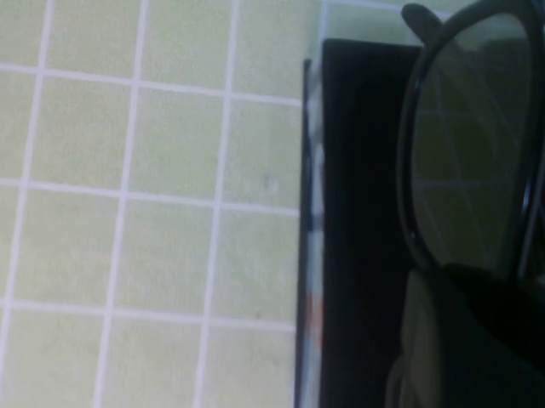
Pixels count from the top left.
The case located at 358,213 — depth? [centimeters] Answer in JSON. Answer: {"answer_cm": 20.0}
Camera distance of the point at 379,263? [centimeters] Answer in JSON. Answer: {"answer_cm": 19.7}
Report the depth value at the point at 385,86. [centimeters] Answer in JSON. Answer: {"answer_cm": 20.7}
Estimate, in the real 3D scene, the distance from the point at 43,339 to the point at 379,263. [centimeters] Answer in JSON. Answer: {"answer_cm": 14.4}
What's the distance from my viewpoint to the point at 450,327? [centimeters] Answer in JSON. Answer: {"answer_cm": 8.7}
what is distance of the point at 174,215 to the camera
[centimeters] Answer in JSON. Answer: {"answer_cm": 23.3}
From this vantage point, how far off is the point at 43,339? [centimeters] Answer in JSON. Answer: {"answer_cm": 22.1}
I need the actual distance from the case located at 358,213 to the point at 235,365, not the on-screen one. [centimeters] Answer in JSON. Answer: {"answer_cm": 8.7}
